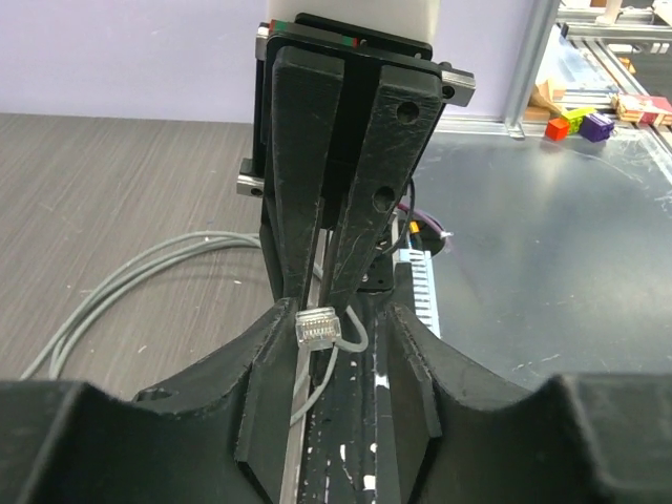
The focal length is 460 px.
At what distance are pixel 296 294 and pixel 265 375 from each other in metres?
0.088

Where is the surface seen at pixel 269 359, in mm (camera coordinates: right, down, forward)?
(-14, 23, 95)

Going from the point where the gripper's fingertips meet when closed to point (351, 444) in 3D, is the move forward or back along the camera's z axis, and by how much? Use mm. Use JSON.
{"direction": "forward", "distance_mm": 252}

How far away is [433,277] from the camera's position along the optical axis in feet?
1.768

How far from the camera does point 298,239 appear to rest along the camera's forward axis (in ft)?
0.559

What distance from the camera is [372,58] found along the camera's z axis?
5.86 inches

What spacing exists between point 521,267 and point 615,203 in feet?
0.704

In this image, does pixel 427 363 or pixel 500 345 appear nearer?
pixel 427 363

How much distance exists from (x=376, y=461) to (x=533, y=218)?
0.396 metres

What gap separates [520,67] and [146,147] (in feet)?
2.011

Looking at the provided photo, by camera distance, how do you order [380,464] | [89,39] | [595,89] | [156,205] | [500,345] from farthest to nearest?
[595,89] → [89,39] → [156,205] → [500,345] → [380,464]

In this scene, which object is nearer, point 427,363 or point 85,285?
point 427,363

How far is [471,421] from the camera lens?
4.6cm

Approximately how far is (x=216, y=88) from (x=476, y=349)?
1.957 feet

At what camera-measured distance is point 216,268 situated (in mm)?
550

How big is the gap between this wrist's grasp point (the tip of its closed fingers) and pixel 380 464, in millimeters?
294

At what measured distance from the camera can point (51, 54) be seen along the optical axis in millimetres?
752

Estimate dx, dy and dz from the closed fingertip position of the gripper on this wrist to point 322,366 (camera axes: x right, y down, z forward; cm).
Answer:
(-1.4, 9.7, 30.6)

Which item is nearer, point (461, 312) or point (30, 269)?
point (461, 312)

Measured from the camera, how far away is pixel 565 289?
526 millimetres

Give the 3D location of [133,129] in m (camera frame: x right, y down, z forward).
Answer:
(-0.338, -0.205, 0.767)

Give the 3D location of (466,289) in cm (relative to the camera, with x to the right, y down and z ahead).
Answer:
(15.3, 4.4, 52.6)

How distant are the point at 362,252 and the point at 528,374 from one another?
35.3cm

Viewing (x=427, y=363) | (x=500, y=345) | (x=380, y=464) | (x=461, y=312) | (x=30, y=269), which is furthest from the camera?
(x=30, y=269)

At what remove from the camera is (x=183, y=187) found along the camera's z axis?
660 mm

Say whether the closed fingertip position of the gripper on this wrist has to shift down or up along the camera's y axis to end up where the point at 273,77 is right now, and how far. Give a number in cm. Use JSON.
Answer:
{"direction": "up", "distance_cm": 7.4}

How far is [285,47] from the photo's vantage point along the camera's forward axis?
0.145 meters
